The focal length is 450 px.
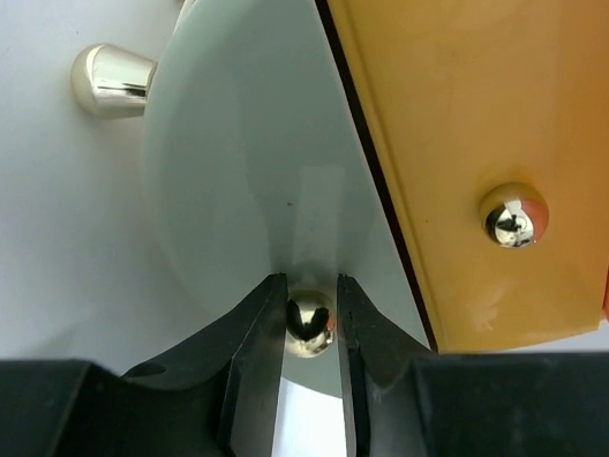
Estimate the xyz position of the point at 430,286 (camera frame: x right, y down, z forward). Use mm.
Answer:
(44, 20, 154)

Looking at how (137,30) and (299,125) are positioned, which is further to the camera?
(137,30)

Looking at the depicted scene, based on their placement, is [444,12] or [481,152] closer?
[444,12]

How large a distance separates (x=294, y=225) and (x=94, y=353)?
7.3cm

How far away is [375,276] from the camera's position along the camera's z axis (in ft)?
0.489

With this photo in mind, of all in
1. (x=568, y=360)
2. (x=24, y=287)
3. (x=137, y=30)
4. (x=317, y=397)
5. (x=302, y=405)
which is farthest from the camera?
(x=317, y=397)

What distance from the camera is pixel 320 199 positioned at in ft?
0.427

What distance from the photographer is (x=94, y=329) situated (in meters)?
0.144

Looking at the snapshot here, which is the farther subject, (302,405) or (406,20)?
(302,405)

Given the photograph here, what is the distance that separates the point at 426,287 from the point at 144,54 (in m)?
0.161

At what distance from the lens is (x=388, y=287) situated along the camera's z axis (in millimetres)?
153

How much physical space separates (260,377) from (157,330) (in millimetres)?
79

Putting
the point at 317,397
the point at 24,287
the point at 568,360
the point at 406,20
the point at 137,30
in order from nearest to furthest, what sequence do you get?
the point at 568,360 → the point at 406,20 → the point at 24,287 → the point at 137,30 → the point at 317,397

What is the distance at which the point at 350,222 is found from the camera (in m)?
0.134

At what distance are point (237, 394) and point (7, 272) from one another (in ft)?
0.262

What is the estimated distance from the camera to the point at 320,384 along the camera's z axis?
0.608 ft

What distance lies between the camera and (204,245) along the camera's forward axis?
0.142 meters

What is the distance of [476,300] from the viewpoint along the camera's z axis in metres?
0.162

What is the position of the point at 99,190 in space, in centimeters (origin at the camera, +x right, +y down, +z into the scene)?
(-7.1, -1.3, 16.0)

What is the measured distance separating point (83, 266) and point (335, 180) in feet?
0.277

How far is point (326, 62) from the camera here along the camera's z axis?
109mm

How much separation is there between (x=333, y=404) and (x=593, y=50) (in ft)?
0.980

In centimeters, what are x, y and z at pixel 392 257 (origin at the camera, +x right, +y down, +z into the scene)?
(2.8, 0.9, 14.3)
